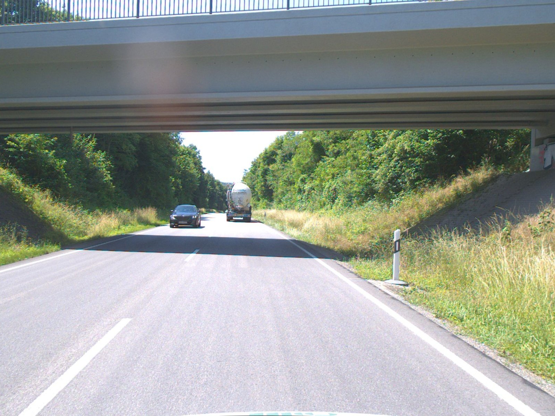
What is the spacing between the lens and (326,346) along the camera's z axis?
6.22m

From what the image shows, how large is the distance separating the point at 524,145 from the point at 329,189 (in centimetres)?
2229

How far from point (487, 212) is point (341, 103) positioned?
6.53m

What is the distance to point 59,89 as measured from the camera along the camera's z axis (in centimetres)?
2020

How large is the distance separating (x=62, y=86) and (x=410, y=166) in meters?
18.4

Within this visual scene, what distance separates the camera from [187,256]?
16.5 m

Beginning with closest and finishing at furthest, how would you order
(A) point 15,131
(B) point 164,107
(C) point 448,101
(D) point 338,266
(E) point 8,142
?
(D) point 338,266 < (C) point 448,101 < (B) point 164,107 < (A) point 15,131 < (E) point 8,142

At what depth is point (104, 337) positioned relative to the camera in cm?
650

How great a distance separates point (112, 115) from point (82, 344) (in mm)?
17603

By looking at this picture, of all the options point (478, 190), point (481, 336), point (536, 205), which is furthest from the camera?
point (478, 190)

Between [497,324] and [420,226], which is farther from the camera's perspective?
[420,226]

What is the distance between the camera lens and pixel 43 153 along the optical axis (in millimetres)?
33242

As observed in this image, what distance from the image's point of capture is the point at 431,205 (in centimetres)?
2589

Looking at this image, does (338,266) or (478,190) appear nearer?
(338,266)

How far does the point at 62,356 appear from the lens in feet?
18.4

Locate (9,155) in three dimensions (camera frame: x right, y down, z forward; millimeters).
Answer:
(-15839, -2961, 32652)

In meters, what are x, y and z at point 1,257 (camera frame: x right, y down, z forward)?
(-7.42, 1.26, 14.89)

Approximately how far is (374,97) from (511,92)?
415 centimetres

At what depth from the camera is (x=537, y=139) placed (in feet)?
79.5

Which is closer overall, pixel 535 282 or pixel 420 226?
pixel 535 282

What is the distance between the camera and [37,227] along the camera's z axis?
89.7ft

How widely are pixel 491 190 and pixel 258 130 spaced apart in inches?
411

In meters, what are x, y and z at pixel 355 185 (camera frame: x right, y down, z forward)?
(5.58, -1.55, 40.35)
